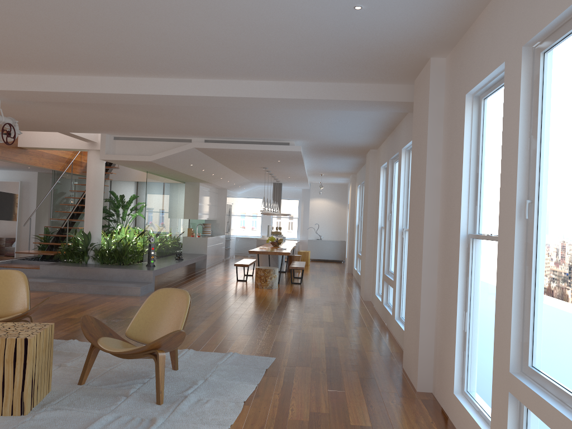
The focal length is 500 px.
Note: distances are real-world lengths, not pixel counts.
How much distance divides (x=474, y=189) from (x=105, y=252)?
7.77 m

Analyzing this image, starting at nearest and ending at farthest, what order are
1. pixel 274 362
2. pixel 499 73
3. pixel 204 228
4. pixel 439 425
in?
pixel 499 73 < pixel 439 425 < pixel 274 362 < pixel 204 228

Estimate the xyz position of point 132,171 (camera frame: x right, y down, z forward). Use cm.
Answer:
(-431, -120, 1391)

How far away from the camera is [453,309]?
361 cm

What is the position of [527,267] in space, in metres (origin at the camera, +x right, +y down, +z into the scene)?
(1.23, 0.27, 2.52)

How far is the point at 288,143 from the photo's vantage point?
838 cm

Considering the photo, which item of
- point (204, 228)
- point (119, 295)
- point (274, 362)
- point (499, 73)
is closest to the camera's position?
point (499, 73)

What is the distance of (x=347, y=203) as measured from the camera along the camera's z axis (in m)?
17.3

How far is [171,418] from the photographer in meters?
3.34

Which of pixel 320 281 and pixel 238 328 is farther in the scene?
pixel 320 281

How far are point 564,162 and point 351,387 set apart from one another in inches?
105

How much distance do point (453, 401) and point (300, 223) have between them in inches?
574

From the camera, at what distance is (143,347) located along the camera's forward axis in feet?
11.7

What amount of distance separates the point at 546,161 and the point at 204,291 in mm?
7466

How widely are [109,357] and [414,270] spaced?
9.68 feet

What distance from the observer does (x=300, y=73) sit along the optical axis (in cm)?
477

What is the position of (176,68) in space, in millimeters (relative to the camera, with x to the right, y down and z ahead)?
(-1058, -1410, 4800)

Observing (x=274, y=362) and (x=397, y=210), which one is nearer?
(x=274, y=362)

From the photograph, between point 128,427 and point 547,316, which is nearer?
point 547,316

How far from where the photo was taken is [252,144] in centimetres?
825

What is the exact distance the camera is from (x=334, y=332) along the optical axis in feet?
20.4

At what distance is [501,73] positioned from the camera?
2979mm

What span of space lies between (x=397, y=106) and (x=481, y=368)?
2947 mm
